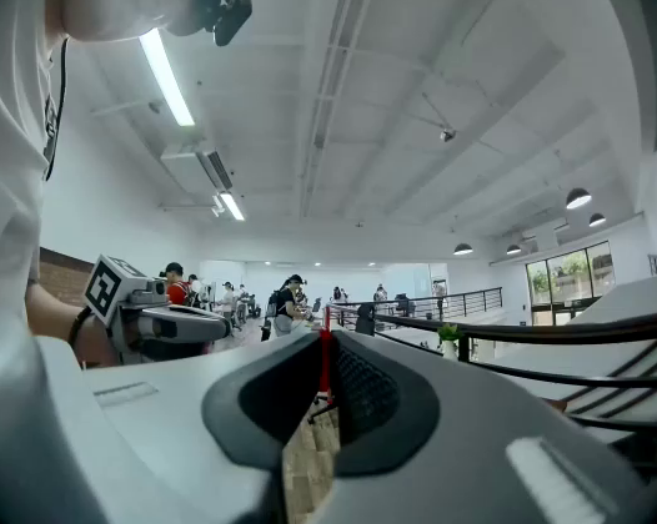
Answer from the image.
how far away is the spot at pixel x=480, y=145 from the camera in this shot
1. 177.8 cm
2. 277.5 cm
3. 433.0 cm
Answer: 2
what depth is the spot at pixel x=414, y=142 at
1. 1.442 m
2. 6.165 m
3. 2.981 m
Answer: 3
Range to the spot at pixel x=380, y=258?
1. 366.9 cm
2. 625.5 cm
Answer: 2
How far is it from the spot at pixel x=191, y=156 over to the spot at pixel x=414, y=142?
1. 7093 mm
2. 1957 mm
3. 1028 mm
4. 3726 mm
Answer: 4
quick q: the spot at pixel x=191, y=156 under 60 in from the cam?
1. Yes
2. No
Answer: 2
